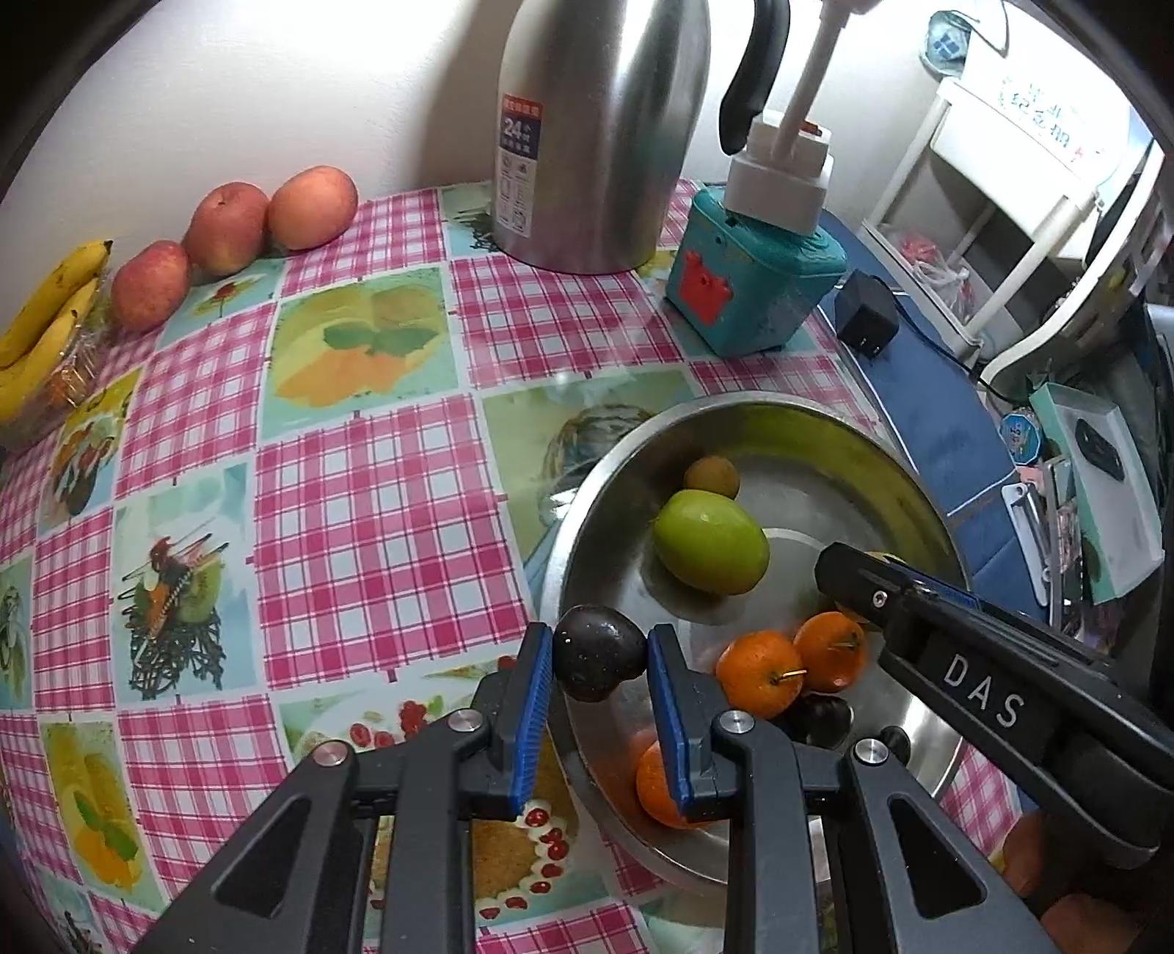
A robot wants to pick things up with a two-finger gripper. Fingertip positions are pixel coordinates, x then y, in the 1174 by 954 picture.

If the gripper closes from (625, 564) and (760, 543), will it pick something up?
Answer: Yes

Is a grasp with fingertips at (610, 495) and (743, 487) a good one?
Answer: No

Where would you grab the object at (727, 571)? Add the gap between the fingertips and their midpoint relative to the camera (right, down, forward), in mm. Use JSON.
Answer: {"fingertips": [[657, 492], [754, 605]], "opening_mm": 68, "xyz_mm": [50, 14, 196]}

